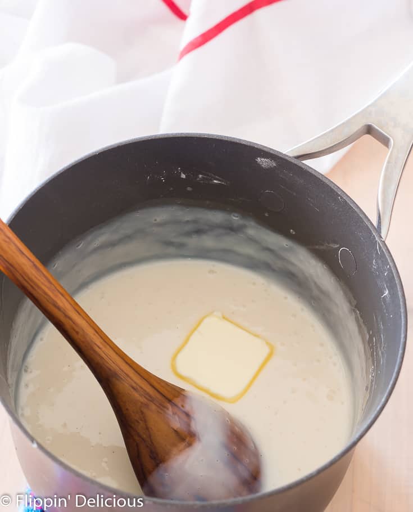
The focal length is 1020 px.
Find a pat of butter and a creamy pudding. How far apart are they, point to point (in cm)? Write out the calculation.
Pat of butter: at (221, 358), depth ~ 49.7 cm
Creamy pudding: at (155, 334), depth ~ 50.7 cm
Difference across the image ~ 3.5 cm
Depth difference = 50.7 - 49.7 = 1.0 cm
Total distance = sqrt(difference across the image**2 + depth difference**2) = sqrt(3.5**2 + 1.0**2) = 3.6 cm
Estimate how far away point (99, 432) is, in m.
0.467
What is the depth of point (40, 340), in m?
0.504
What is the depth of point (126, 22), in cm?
59.0
